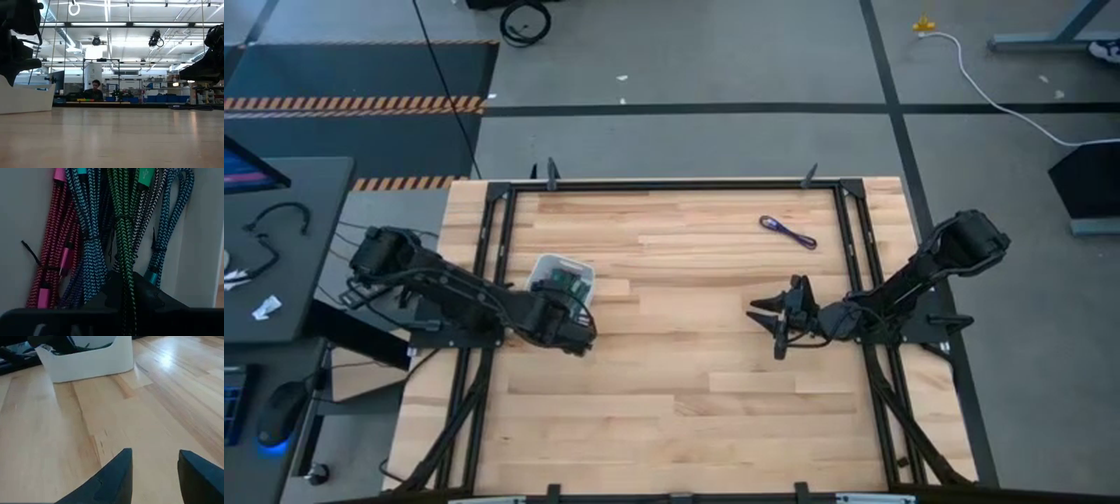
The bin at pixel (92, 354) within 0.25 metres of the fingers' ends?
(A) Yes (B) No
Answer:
B
